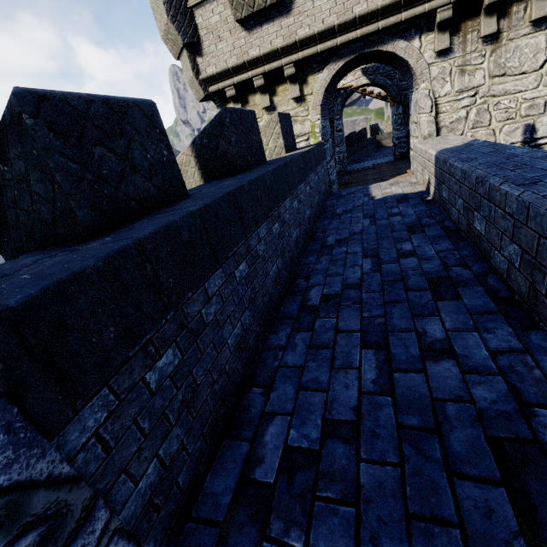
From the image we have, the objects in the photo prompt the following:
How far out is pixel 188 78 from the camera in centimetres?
906

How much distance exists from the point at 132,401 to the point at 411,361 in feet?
7.26

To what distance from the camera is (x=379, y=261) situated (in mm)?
4312

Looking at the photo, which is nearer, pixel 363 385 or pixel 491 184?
pixel 363 385

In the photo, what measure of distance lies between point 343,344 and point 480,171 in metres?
2.98

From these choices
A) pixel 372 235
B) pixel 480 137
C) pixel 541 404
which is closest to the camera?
pixel 541 404

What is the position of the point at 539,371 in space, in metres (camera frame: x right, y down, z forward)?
(2.03, 0.75, 2.09)

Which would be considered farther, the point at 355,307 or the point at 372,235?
the point at 372,235

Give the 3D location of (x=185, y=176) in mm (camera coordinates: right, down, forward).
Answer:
(-1563, -1730, 4879)

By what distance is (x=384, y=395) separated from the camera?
2205 mm

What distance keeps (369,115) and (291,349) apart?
86387 mm

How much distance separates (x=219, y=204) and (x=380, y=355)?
2.09 m

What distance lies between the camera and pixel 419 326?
282 centimetres

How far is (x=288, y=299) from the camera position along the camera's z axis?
153 inches

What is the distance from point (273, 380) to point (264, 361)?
0.96 ft

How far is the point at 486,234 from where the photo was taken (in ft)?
11.3

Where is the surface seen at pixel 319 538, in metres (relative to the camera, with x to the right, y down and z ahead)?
(0.26, 1.48, 1.53)

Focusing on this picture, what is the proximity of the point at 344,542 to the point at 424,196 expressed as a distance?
7.08 metres

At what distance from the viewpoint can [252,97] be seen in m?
9.04

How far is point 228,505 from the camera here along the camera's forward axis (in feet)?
5.88

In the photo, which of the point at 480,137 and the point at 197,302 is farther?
the point at 480,137

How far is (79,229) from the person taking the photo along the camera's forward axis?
2049 mm

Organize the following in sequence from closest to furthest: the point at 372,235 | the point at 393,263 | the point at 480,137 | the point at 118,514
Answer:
the point at 118,514 < the point at 393,263 < the point at 372,235 < the point at 480,137
